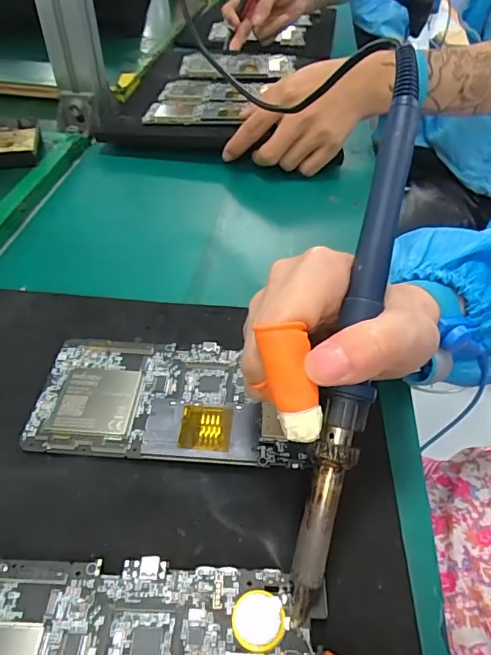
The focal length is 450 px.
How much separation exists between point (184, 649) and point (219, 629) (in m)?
0.01

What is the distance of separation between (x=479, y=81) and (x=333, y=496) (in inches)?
18.12

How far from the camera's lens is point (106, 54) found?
64.6cm

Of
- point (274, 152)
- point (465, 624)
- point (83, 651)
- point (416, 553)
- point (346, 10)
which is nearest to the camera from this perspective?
point (83, 651)

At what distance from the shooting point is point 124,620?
0.17m

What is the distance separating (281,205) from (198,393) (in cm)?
23.4

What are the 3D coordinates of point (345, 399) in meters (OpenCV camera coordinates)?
(0.038, 0.027, 0.171)

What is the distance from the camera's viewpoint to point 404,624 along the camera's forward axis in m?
0.18

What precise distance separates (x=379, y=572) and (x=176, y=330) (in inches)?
6.76

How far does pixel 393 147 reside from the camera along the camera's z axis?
7.41 inches

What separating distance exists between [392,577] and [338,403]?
0.09 metres

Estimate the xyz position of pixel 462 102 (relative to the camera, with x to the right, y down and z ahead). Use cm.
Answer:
(22.2, -23.0, 46.0)

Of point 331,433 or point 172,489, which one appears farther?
point 172,489

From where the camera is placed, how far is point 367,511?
206 millimetres

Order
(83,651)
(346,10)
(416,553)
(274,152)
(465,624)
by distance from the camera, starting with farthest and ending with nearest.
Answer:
(346,10) > (274,152) > (465,624) > (416,553) > (83,651)

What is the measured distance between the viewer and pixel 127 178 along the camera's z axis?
0.44m

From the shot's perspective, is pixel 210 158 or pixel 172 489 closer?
pixel 172 489

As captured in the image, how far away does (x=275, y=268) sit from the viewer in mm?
203

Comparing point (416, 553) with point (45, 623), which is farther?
point (416, 553)

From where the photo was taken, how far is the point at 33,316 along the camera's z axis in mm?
288

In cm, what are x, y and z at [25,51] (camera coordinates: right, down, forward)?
(-31.0, -38.9, 63.5)

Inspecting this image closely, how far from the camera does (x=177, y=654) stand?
0.16 meters

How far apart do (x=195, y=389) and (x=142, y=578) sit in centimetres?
9.4
